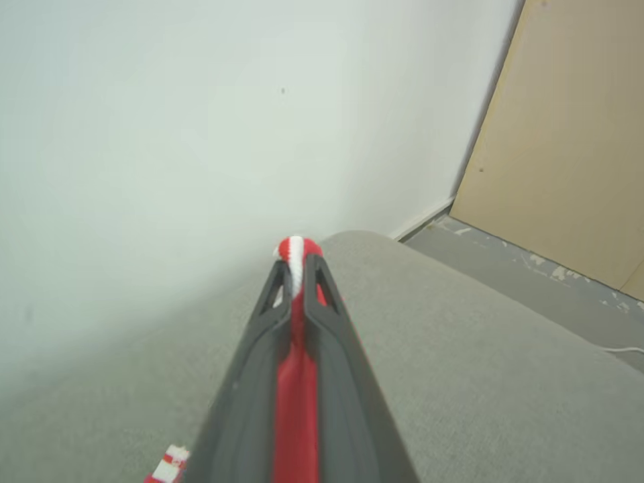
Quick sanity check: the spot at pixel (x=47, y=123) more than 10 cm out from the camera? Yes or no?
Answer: Yes.
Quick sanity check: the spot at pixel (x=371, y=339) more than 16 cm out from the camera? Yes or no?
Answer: Yes.
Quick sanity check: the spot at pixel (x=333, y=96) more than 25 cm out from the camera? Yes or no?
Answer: Yes.
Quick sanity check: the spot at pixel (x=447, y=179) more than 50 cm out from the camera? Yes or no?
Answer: Yes.
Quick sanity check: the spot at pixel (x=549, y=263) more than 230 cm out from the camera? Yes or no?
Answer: No.
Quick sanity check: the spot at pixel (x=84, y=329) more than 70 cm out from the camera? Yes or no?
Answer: No.
